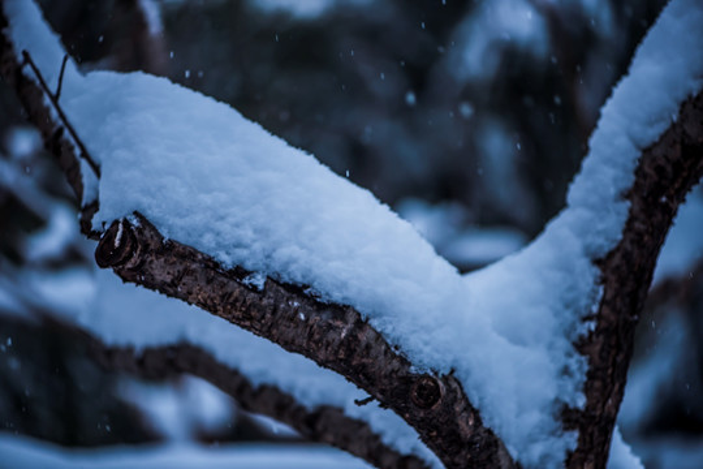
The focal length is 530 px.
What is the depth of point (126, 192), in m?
0.360
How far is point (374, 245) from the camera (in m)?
0.412
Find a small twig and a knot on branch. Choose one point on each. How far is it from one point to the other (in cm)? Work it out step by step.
Small twig: at (61, 113), depth ≈ 43.2 cm
Knot on branch: at (116, 245), depth ≈ 32.4 cm
Difference across the image ≈ 14.1 cm
Depth difference = 43.2 − 32.4 = 10.8 cm
Distance = √(difference across the image² + depth difference²) = √(14.1² + 10.8²) = 17.8 cm
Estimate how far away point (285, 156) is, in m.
0.425
